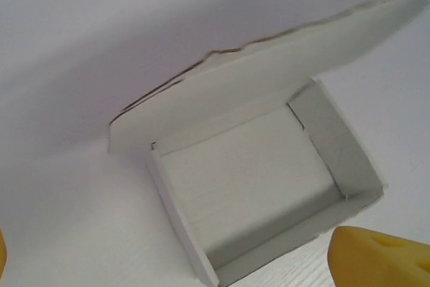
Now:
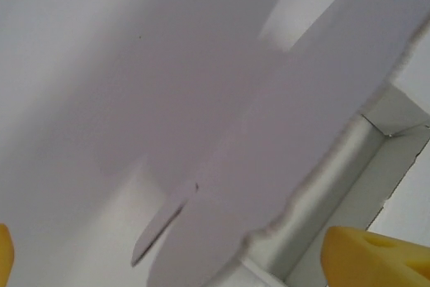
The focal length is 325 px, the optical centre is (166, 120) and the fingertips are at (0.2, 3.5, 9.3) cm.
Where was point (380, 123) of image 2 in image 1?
[340, 182]
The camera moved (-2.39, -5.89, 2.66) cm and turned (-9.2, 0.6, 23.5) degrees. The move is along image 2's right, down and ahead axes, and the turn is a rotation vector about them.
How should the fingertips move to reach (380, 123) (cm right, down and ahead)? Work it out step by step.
Same point in image 1: (340, 182)
Lens distortion: small
Corrected for the turn = (340, 182) rotated by (9.2, -0.6, -23.5) degrees = (335, 57)
Disparity in y = 57 − 123 = -66 px
Pixels from centre = 57 − 120 = -63 px
Depth = (focal length × move down − pixels from centre × move ahead) ÷ disparity = (325 × (-5.89) − (-63) × 2.66) ÷ (-66) = (-1914.25 − (-167.58)) ÷ (-66) = -1746.67 ÷ (-66) = 26.5 cm
Right of the camera ≈ 17.7 cm
Down from the camera ≈ 0.2 cm
Offset = (right, down, depth) − fingertips = (17.7, 0.2, 26.5) − (0.2, 3.5, 9.3) = (17.5, -3.3, 17.2) cm
Would the fingertips close on that exact spot? no
